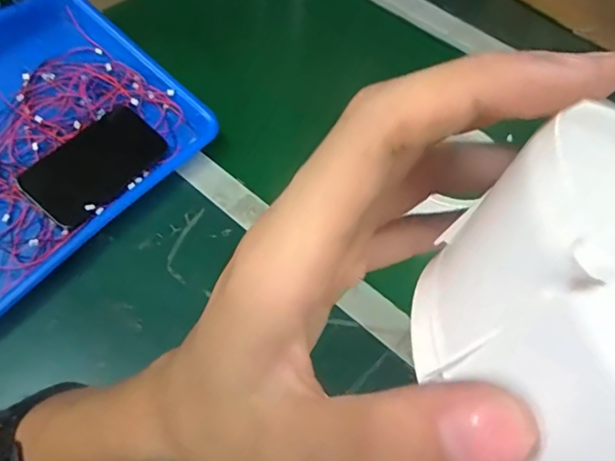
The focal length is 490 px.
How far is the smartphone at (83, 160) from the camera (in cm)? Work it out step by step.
Edge pixels: (39, 207), (150, 125)
Real size across the view ≈ 14.0 cm
Apparent size = √((150 − 39)² + (207 − 125)²) = 138 px
Distance from the camera = focal length × real size / apparent size = 490 × 14.0 / 138 = 49.7 cm
